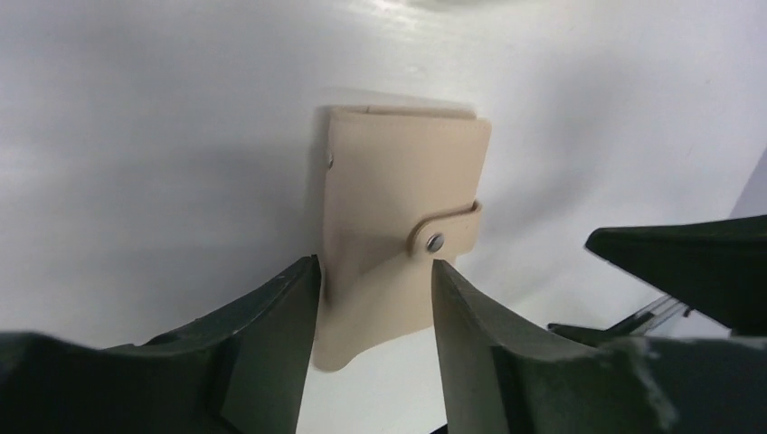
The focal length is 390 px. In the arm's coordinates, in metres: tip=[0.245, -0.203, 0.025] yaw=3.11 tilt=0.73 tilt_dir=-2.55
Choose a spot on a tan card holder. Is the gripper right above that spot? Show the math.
Tan card holder: pixel (406, 153)
Going straight down, the gripper lands at: (368, 258)
Error right in the image ~ 0.019 m
Error up in the image ~ 0.039 m
Image right, in the arm's axes = (cos(yaw), sin(yaw)) = (cos(3.11), sin(3.11)) = (-1.000, 0.032)
Image up, in the arm's axes = (-sin(yaw), cos(yaw)) = (-0.032, -1.000)
Move = error right * image right + error up * image up = 0.019 * (-1.000, 0.032) + 0.039 * (-0.032, -1.000) = (-0.020, -0.038) m
New position = tip + move = (0.245, -0.203) + (-0.020, -0.038) = (0.225, -0.241) m
Length of the move = sqrt((-0.020)**2 + (-0.038)**2) = 0.043 m
Lined up (within 0.02 m)? 0.043 >= 0.02, so no
